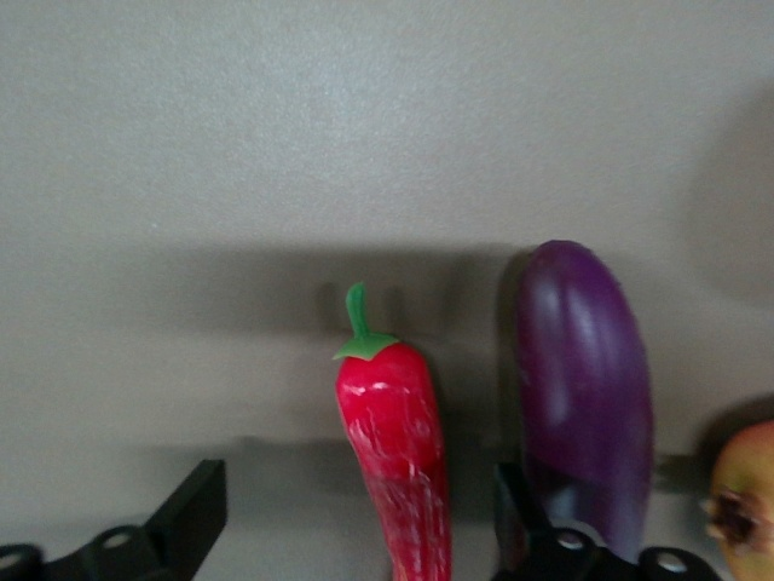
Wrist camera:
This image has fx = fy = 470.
In the camera's image, would moving the red pomegranate straight to the right head it toward the red chili pepper seen at (393, 424)? no
Would pushing the red chili pepper seen at (393, 424) to the right, as seen from the camera, move it toward the red pomegranate? yes
Gust hitting the purple eggplant on its centre-facing side: would it move right or left in the photo? right
Which side of the purple eggplant do I put my fingers on to slide it farther from the gripper, left or right, in the camera view? left
